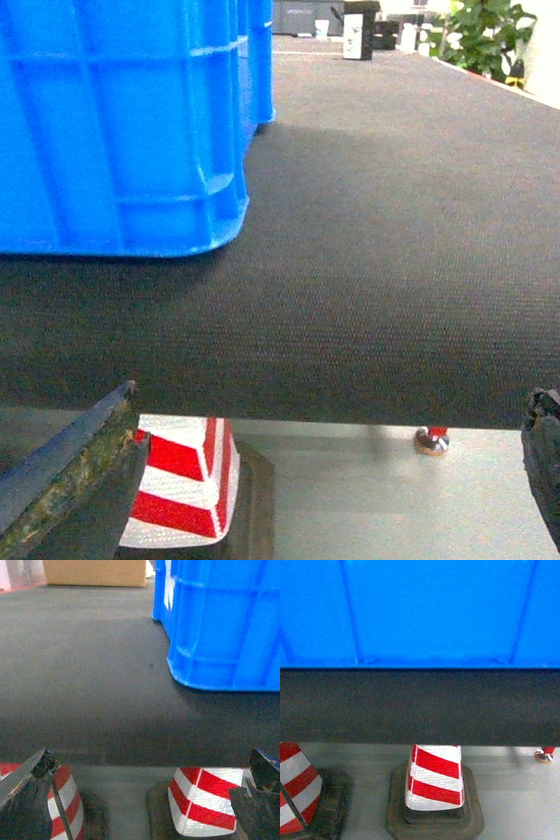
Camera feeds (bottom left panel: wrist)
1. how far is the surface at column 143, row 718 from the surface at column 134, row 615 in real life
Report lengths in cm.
39.8 cm
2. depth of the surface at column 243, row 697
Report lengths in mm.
232 mm
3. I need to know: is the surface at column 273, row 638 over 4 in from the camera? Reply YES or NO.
YES
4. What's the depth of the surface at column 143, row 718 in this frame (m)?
0.210 m
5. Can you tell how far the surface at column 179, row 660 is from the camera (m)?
0.230 m
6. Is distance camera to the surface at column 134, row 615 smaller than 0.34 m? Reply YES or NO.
NO
